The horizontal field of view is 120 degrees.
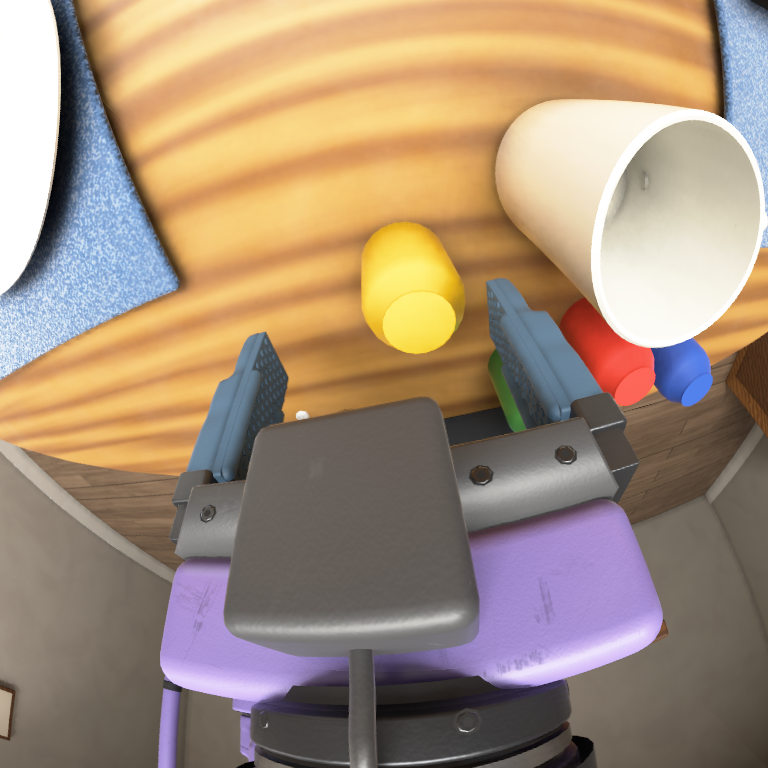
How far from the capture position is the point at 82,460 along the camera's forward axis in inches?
11.36

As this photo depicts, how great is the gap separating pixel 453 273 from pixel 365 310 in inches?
1.50

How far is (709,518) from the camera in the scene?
2.263 meters

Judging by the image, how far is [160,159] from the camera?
0.133 m

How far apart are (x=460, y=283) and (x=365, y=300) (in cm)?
3.9

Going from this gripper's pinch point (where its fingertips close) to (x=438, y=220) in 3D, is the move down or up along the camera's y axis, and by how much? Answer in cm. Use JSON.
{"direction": "up", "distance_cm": 5.9}

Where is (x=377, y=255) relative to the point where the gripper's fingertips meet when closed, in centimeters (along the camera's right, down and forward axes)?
(-0.1, -3.1, -0.8)

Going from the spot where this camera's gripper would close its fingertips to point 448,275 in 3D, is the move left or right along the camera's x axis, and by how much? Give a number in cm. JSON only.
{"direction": "right", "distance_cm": 2.6}

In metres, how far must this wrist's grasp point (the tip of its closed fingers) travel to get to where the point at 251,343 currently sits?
0.055

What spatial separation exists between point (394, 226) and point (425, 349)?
0.066 meters

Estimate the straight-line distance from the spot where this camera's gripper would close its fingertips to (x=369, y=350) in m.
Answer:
0.064

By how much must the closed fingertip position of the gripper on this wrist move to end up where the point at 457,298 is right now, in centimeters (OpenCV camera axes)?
(3.0, -1.0, -1.9)

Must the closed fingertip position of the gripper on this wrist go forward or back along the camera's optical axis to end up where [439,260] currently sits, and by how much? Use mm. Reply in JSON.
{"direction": "back", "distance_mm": 20}

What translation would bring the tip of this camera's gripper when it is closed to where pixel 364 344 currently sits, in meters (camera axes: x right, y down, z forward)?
(-0.010, -0.001, 0.061)

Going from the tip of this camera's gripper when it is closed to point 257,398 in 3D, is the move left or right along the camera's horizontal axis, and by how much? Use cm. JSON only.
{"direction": "left", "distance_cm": 4.6}

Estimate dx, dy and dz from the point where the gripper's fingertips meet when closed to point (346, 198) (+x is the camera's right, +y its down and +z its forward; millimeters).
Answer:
(-16, -66, 3)

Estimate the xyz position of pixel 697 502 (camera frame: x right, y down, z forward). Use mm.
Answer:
(2937, 1110, 2420)

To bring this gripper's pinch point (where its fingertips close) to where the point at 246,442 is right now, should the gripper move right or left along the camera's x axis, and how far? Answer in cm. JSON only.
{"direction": "left", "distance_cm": 4.5}

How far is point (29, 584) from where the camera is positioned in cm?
125.5

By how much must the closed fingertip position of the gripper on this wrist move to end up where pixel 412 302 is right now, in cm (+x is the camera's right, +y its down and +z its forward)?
(1.2, -0.7, -2.6)
